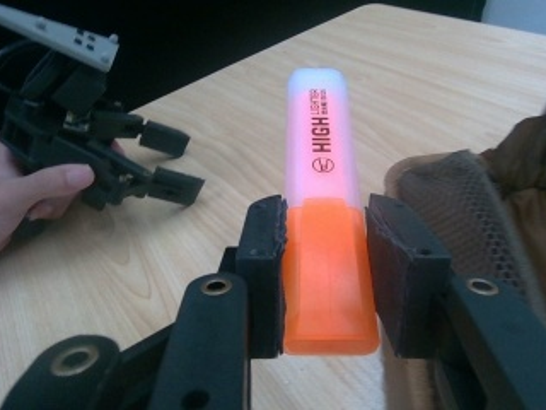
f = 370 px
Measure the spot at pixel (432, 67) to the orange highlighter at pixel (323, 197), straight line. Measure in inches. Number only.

14.6

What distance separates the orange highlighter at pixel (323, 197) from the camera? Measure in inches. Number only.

4.0

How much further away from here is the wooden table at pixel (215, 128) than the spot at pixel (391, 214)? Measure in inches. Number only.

11.7

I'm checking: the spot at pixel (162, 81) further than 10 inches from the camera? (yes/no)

yes

